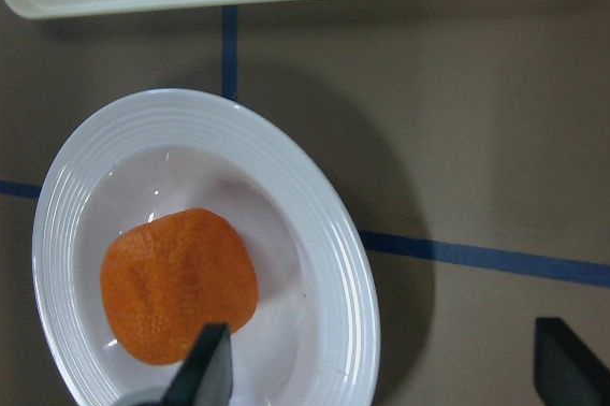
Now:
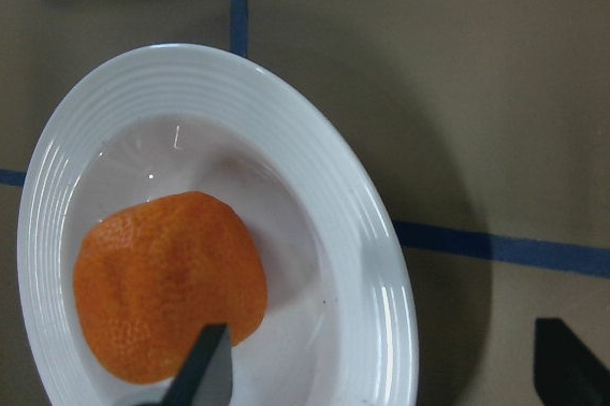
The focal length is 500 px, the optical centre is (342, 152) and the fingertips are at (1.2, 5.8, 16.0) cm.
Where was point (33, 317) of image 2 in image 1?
[49, 312]
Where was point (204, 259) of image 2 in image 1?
[210, 265]
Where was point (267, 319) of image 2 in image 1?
[258, 310]
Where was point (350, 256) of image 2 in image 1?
[327, 261]
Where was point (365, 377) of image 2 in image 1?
[340, 353]
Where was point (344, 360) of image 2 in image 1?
[322, 340]
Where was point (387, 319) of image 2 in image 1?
[356, 309]
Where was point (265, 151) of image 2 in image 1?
[256, 177]
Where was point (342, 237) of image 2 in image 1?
[320, 247]
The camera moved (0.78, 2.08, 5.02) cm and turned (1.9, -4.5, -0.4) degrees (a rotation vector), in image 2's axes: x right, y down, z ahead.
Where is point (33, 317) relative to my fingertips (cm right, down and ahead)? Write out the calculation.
In image 1: (49, 312)
Lens distortion: small
Without the rotation = (49, 312) rotated by (-1.9, 4.5, 0.4) degrees = (96, 322)
Shift in x = 96 - 33 = 63 px
Pixels from centre = 96 - 342 = -246 px
Depth = (focal length · move right - pixels from centre · move ahead) / shift = (500 · 0.78 - (-246) · 5.02) / 63 = (390 - (-1234.92)) / 63 = 1624.92 / 63 = 25.8 cm
Right of the camera = (x - centre x) · depth / focal length = (33 - 342) · 25.8 / 500 = -15.9 cm
Down from the camera = (y - centre y) · depth / focal length = (317 - 152) · 25.8 / 500 = 8.5 cm
Offset = (right, down, depth) - fingertips = (-15.9, 8.5, 25.8) - (1.2, 5.8, 16.0) = (-17.1, 2.7, 9.8) cm
Between the fingers? no
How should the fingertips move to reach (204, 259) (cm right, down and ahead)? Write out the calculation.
In image 1: (210, 265)
Lens distortion: small
Without the rotation = (210, 265) rotated by (-1.9, 4.5, 0.4) degrees = (250, 280)
Shift in x = 250 - 204 = 46 px
Pixels from centre = 250 - 342 = -92 px
Depth = (focal length · move right - pixels from centre · move ahead) / shift = (500 · 0.78 - (-92) · 5.02) / 46 = (390 - (-461.84)) / 46 = 851.84 / 46 = 18.5 cm
Right of the camera = (x - centre x) · depth / focal length = (204 - 342) · 18.5 / 500 = -5.1 cm
Down from the camera = (y - centre y) · depth / focal length = (259 - 152) · 18.5 / 500 = 4.0 cm
Offset = (right, down, depth) - fingertips = (-5.1, 4.0, 18.5) - (1.2, 5.8, 16.0) = (-6.3, -1.8, 2.5) cm
Between the fingers? no
